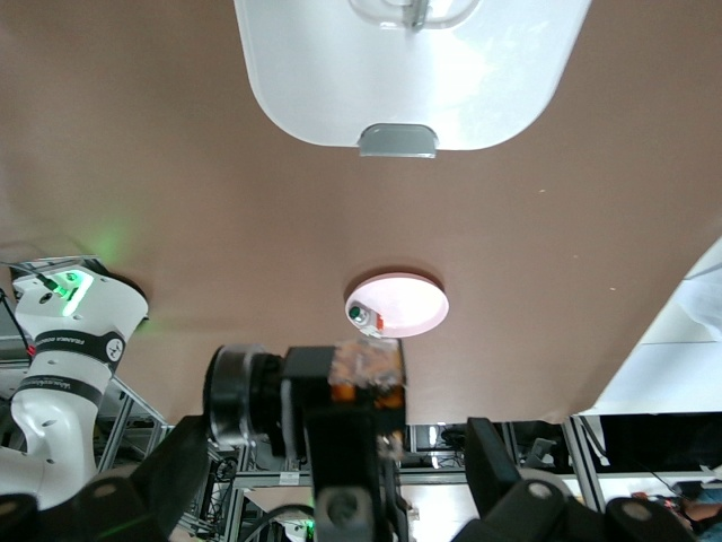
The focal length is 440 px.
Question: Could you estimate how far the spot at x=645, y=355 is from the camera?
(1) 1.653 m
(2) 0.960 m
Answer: (2)

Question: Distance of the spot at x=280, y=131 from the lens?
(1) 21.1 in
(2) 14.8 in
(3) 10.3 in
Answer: (1)

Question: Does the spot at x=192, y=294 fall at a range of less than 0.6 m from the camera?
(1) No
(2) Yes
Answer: (1)

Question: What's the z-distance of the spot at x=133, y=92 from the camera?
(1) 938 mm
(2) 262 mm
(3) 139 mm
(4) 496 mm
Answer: (4)

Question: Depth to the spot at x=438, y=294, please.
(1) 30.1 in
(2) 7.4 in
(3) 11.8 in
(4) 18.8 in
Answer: (1)

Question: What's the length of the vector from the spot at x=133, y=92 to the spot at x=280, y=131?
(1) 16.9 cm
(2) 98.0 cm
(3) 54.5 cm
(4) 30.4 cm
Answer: (1)

